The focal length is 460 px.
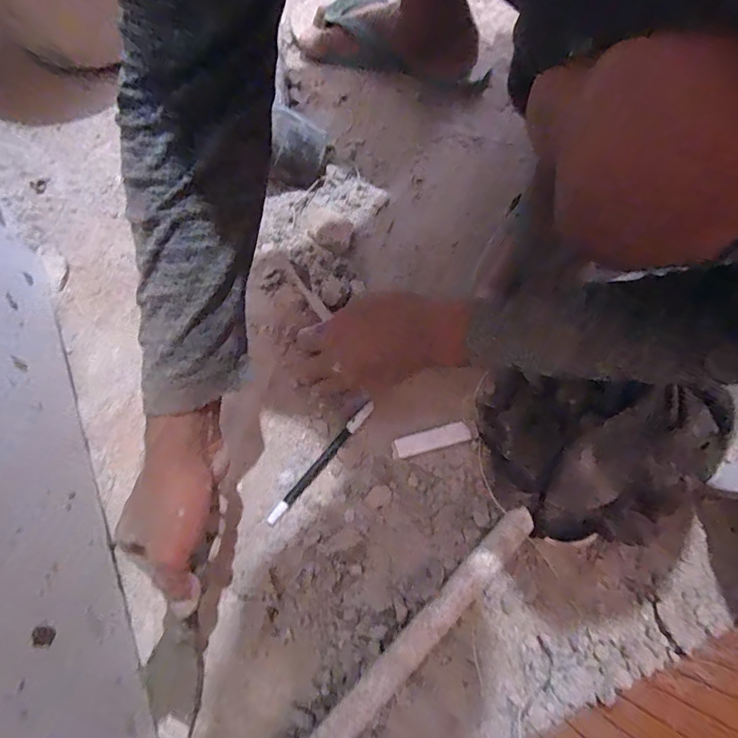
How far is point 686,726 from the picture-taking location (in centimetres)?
32.5

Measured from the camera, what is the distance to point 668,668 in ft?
1.26

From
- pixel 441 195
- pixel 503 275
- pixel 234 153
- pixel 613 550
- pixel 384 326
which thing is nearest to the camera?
pixel 234 153

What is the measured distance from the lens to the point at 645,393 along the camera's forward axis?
1.255ft

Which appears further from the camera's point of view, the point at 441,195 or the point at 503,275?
the point at 441,195

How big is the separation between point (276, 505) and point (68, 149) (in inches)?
20.37

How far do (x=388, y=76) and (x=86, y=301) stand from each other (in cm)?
46.7

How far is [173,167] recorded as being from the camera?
10.54 inches

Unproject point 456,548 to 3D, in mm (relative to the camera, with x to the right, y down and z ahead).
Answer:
(78, 161, 414)

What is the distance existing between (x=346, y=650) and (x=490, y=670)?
125mm

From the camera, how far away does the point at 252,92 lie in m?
0.28

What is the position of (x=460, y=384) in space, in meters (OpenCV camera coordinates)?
(0.093, 0.015, 0.471)

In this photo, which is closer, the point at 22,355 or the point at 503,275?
the point at 22,355

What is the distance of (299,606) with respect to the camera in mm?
407

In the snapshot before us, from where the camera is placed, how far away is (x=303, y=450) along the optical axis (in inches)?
17.85

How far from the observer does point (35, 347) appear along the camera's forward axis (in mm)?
421

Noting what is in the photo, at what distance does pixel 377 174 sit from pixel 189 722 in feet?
1.90

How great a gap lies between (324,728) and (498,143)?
64.9 centimetres

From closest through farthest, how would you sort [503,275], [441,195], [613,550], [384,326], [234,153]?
[234,153], [384,326], [613,550], [503,275], [441,195]

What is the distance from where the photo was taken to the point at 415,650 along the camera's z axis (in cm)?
37.6

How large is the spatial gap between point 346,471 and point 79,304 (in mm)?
346

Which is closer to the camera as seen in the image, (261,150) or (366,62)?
(261,150)

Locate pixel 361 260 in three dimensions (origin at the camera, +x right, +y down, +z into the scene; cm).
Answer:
(-0.9, -12.5, 53.4)
